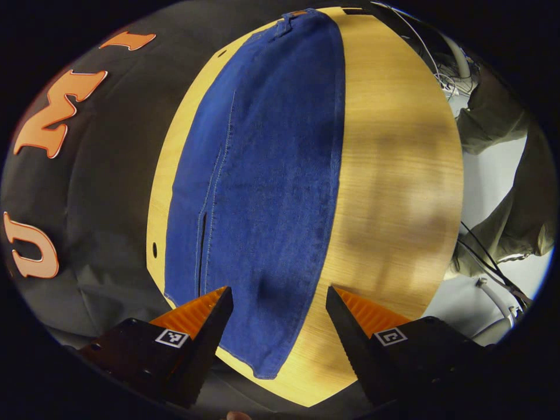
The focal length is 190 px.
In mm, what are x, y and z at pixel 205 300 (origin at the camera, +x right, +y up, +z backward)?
(-55, -76, -116)

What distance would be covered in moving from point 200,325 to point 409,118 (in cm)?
24.2

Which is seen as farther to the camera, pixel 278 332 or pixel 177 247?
pixel 177 247

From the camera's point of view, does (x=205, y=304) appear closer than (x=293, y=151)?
Yes

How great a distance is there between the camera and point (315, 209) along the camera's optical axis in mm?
179

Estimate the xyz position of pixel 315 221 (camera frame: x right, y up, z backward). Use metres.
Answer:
(0.034, -0.012, -0.178)

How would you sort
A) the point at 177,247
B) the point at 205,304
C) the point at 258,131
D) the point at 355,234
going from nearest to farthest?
1. the point at 205,304
2. the point at 355,234
3. the point at 258,131
4. the point at 177,247

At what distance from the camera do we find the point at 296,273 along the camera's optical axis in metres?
0.185

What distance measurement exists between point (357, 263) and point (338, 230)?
0.038 meters

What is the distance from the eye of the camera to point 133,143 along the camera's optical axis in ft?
1.604

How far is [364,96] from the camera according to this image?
0.481 ft

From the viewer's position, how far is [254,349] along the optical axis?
0.211 meters

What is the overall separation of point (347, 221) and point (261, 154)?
0.146m

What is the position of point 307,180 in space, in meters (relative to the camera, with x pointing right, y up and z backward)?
(0.028, 0.034, -0.187)

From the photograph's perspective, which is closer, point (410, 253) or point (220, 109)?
point (410, 253)

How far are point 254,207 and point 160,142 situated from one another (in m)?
0.640

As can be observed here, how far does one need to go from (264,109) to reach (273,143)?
7.3 cm

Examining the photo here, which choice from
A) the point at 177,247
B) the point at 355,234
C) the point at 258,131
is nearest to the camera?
the point at 355,234

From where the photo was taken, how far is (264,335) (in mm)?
203

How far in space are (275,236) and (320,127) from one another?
146 millimetres

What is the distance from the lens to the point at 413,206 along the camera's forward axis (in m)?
0.122

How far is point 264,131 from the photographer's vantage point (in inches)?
9.18

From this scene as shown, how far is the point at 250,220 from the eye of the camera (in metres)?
0.234
